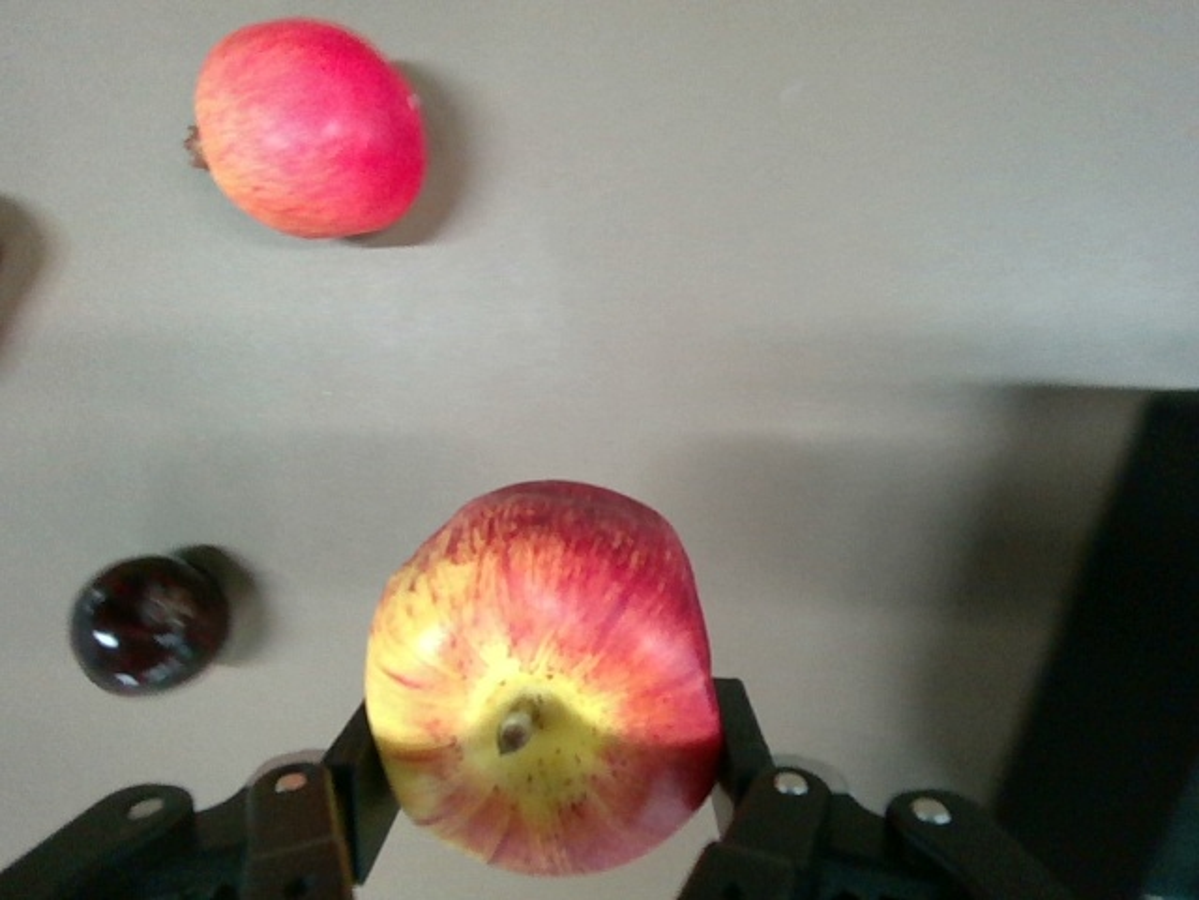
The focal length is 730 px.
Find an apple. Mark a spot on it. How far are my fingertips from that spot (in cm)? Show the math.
Where the fingertips would meet: pixel (559, 732), depth: about 16.4 cm
Apple: pixel (544, 713), depth: about 12.2 cm
Forward = object depth - fingertip depth = 12.2 - 16.4 = -4.2 cm
Right of the fingertips: about 0.0 cm
Down from the fingertips: about -1.9 cm
Distance = sqrt(forward^2 + right^2 + down^2) = sqrt((-4.2)^2 + 0.0^2 + (-1.9)^2) = 4.6 cm
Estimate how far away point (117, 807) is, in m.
0.103
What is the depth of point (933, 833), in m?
0.099
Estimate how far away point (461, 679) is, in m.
0.120
